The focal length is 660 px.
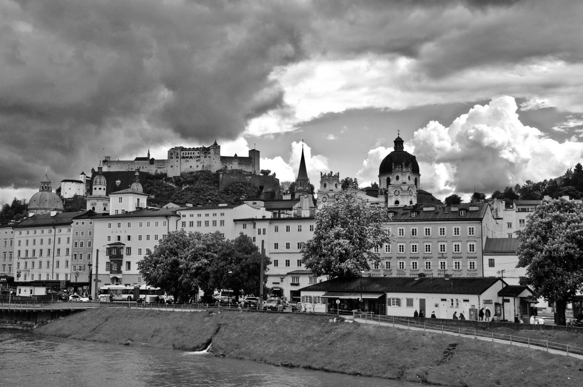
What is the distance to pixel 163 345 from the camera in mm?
65625

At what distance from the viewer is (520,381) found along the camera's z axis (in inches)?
1676

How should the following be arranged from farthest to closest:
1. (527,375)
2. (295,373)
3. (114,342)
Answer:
(114,342) → (295,373) → (527,375)

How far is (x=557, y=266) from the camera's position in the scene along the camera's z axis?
55875 mm

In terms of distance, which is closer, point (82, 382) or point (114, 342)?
point (82, 382)

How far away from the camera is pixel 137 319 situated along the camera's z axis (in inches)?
2931

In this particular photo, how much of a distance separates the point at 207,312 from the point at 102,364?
17.8m

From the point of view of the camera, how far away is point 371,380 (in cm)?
4791

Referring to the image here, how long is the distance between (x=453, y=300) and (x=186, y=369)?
25.7 metres

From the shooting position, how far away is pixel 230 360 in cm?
5722

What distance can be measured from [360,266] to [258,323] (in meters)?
15.7

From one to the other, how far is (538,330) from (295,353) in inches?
771

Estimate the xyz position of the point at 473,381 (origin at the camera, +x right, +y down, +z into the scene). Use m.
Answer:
(12.22, 12.61, 44.25)

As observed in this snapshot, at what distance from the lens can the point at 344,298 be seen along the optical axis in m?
68.2

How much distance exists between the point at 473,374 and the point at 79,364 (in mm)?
31560

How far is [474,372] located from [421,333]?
8035mm

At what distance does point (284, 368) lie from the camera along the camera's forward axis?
53.3 meters

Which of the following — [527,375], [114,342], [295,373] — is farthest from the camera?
[114,342]

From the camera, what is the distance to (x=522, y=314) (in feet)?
202

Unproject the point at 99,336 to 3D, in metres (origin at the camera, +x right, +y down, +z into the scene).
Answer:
(-21.03, 15.69, 72.38)

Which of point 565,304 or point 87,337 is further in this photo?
point 87,337

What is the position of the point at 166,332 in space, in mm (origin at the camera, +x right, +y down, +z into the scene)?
(-13011, 14428, 68500)

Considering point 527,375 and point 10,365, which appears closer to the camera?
point 527,375
